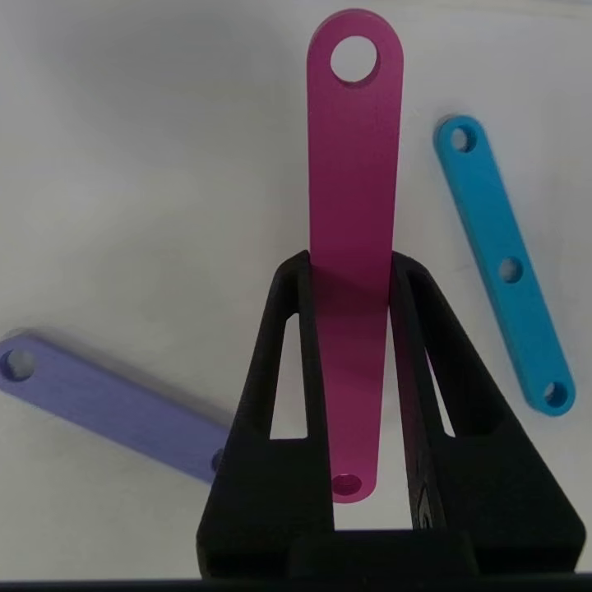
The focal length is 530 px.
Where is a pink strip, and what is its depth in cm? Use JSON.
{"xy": [353, 165], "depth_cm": 11.0}
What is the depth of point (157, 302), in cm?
17.7
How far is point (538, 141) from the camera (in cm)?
20.6
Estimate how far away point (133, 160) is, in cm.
17.5
